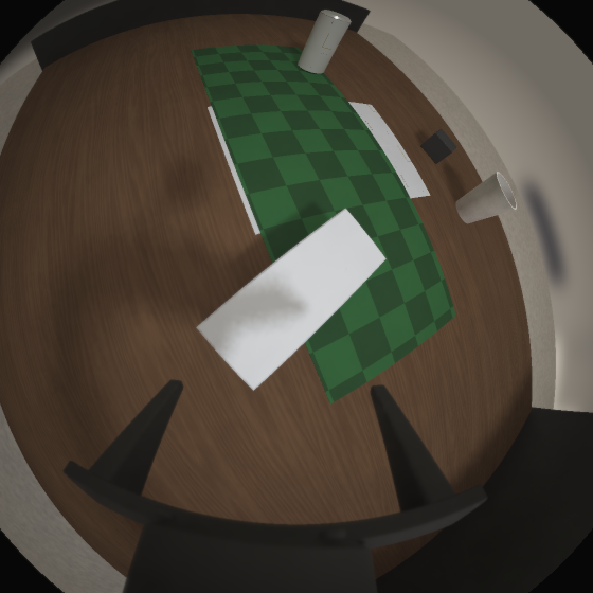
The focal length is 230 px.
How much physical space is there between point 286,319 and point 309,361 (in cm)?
7.9

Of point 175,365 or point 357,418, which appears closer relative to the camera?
point 175,365

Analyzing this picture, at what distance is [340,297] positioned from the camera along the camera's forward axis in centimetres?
17.7

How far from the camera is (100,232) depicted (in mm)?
175

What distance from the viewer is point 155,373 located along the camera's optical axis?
0.178m

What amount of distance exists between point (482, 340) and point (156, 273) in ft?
1.582

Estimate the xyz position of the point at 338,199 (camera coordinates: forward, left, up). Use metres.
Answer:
(0.258, -0.049, 0.114)

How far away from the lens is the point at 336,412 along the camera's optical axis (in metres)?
0.222

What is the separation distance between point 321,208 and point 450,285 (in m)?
0.226

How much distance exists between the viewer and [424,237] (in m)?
0.294

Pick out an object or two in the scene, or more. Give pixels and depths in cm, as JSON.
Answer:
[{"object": "can", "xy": [323, 41], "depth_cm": 21.9}, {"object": "block", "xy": [291, 299], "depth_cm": 16.6}, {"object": "cup", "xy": [486, 200], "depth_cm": 27.1}]

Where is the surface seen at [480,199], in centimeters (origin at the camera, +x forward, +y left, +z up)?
(28.2, -30.6, 16.1)

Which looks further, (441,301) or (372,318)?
(441,301)

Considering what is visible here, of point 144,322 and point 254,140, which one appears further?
point 254,140

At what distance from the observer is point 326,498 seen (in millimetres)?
204

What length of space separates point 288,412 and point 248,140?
0.307 meters

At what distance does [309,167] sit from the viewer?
25.3cm

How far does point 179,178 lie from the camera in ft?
0.679
